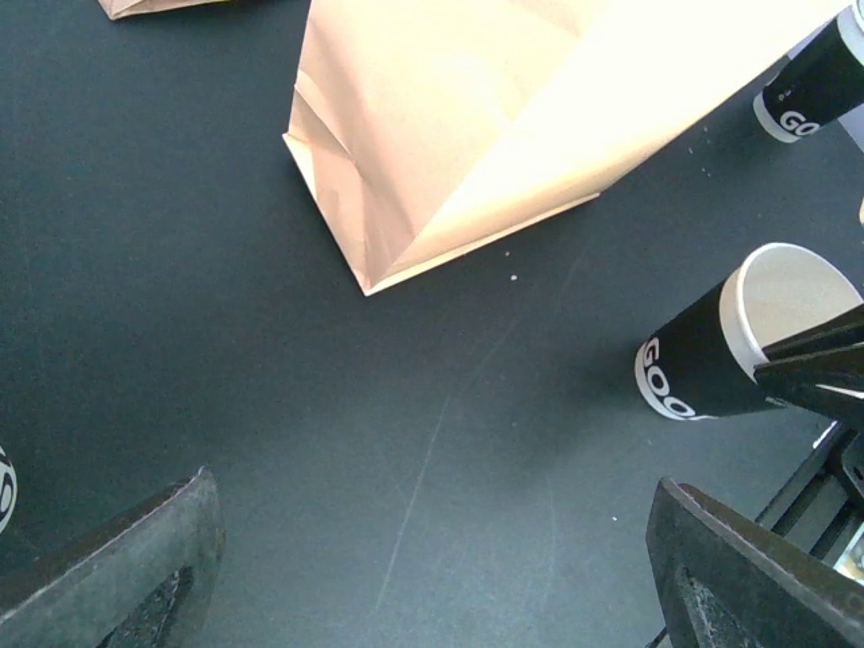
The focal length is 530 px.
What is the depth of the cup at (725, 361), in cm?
29.8
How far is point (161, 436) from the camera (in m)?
0.250
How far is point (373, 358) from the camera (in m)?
0.300
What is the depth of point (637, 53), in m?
0.158
